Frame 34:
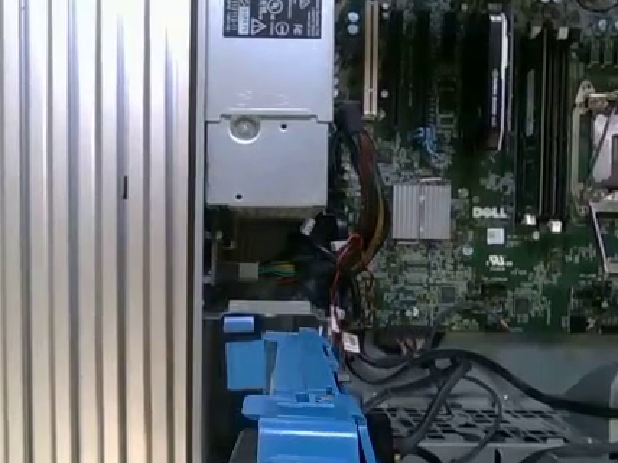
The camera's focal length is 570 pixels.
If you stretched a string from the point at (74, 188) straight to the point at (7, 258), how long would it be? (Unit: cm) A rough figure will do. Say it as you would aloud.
eight centimetres
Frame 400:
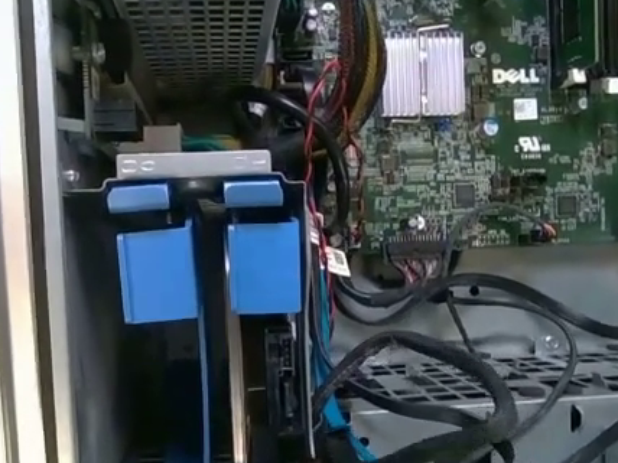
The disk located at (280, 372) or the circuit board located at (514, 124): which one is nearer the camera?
the disk
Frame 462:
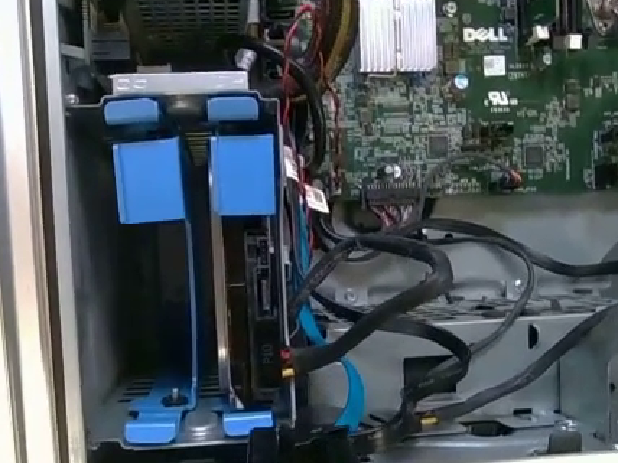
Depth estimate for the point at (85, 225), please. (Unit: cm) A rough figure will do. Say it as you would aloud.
nineteen centimetres
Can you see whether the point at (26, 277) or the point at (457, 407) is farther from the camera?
the point at (26, 277)
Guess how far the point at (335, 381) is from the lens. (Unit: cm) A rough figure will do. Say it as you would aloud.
twenty-four centimetres
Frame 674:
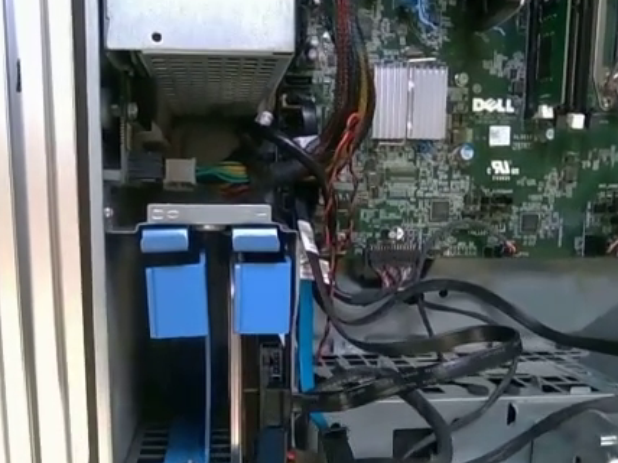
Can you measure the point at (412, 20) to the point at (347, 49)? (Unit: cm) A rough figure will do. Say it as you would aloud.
ten centimetres
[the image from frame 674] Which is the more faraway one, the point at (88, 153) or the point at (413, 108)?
the point at (413, 108)
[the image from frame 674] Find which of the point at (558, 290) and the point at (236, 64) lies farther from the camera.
the point at (558, 290)
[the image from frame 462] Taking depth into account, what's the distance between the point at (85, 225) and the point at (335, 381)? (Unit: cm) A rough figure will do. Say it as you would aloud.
twelve centimetres
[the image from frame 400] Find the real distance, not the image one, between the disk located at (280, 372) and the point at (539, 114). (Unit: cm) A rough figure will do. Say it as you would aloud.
twenty-four centimetres
